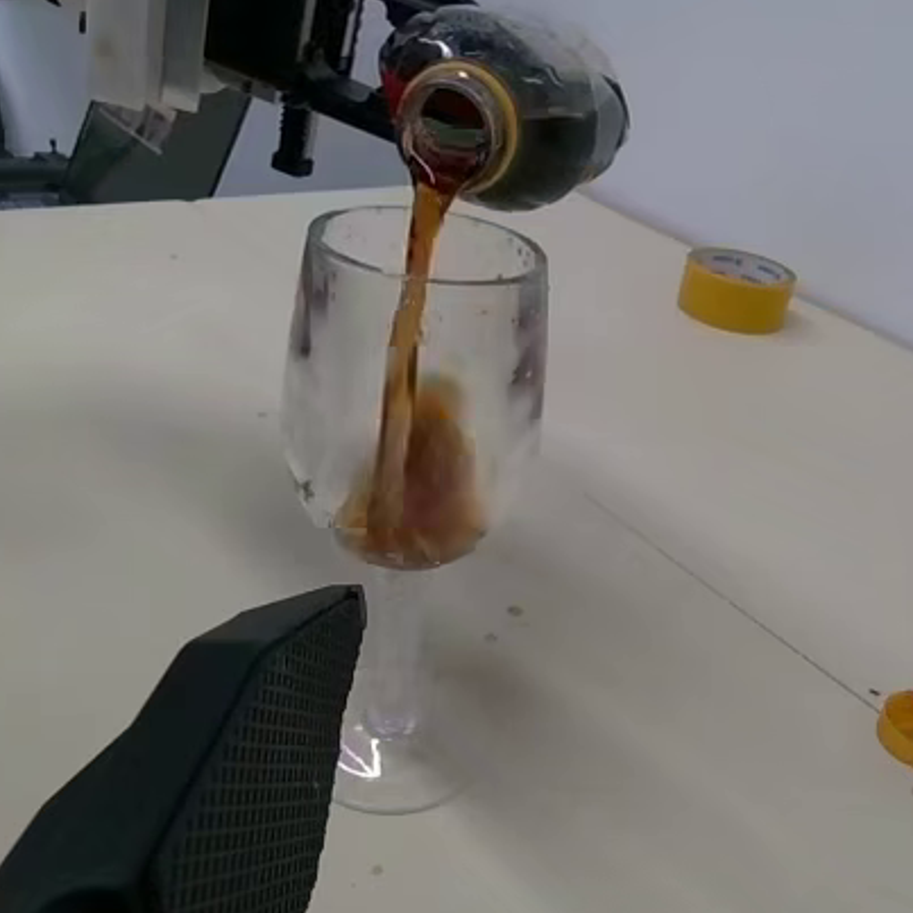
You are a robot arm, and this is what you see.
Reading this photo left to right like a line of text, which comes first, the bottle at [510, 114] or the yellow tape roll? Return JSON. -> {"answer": "the bottle"}
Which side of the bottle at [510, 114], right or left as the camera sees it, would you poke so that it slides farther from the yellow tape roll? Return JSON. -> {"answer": "right"}
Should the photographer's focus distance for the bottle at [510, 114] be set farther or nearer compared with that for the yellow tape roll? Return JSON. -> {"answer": "nearer"}
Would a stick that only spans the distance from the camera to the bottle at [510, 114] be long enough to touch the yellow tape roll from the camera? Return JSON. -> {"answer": "no"}
